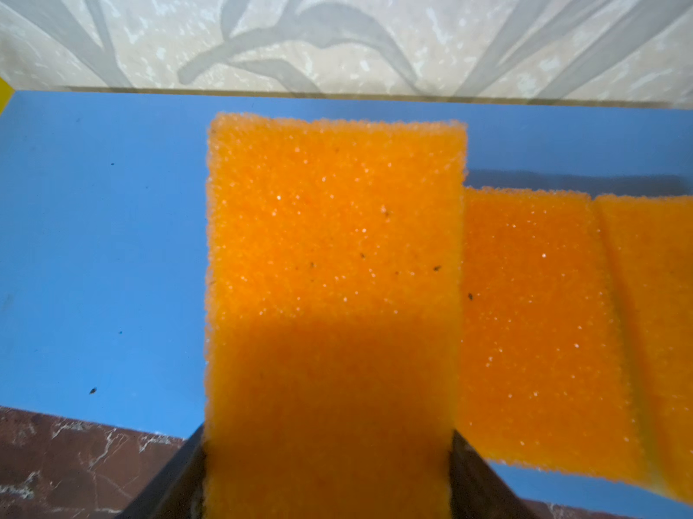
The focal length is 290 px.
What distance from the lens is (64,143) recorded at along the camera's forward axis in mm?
192

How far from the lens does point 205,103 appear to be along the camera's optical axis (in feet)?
0.662

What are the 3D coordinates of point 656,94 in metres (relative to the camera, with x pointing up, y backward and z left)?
(0.112, -0.234, -0.225)

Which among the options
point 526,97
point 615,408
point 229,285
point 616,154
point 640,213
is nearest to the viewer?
point 229,285

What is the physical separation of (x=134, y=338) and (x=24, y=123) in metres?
0.190

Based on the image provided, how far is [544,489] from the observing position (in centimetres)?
13.0

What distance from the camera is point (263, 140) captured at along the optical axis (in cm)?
7.5

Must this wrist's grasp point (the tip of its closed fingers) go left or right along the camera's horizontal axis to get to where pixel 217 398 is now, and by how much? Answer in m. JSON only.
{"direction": "left", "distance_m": 0.027}

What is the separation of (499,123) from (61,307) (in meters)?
0.281

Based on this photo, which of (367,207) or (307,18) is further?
(307,18)

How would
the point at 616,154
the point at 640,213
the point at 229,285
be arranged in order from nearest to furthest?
the point at 229,285
the point at 640,213
the point at 616,154

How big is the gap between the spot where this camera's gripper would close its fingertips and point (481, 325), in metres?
0.079

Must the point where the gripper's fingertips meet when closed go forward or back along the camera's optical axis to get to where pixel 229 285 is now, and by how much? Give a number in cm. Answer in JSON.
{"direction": "back", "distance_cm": 2.0}

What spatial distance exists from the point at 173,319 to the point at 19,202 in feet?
0.464

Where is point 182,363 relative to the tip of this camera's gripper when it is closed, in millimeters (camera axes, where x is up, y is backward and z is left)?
(1, -49, 78)

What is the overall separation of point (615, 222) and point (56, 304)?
29.2cm

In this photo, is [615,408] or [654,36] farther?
[654,36]

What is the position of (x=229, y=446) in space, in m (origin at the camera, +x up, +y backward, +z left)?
(-0.046, -0.075, 0.031)

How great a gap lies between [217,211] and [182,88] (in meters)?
0.243

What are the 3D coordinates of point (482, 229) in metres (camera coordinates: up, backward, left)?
(0.014, -0.147, -0.064)

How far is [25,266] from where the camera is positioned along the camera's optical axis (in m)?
0.161

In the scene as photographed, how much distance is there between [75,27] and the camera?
207 millimetres

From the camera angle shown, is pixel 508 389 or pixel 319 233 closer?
pixel 319 233

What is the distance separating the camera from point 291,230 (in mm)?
75

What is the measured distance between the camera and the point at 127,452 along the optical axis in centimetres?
25.0

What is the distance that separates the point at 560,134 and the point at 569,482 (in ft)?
0.566

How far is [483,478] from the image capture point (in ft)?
0.228
